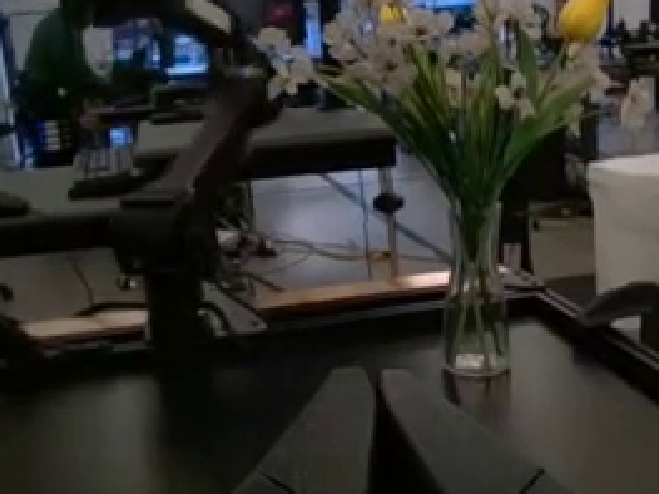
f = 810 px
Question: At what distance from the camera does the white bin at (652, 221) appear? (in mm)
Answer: Estimated at 2867 mm.

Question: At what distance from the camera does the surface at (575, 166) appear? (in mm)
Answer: Estimated at 4932 mm.

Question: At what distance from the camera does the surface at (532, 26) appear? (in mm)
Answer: Estimated at 644 mm.

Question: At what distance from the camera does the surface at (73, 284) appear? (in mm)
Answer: Estimated at 1105 mm.

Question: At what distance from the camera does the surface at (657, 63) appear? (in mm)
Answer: Estimated at 4623 mm.

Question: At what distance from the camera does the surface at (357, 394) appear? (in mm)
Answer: Estimated at 94 mm.

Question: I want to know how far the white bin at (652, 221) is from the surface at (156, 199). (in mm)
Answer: My estimate is 2486 mm.

